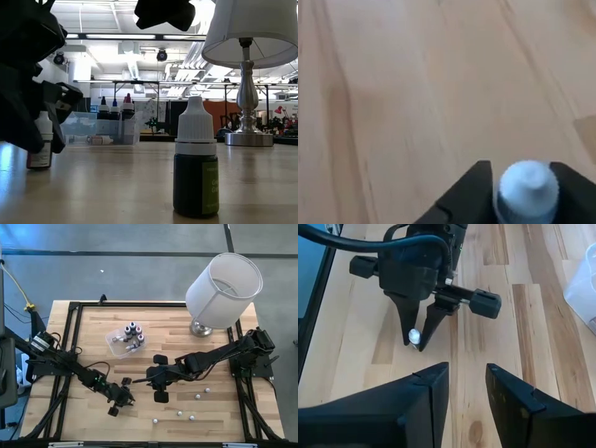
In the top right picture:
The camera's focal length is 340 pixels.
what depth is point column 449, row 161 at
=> about 13.4 cm
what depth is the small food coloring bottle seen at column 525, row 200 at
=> about 8.2 cm
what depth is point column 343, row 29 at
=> about 17.3 cm
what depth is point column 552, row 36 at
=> about 16.6 cm
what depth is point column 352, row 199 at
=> about 12.9 cm
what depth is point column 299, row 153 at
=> about 13.9 cm
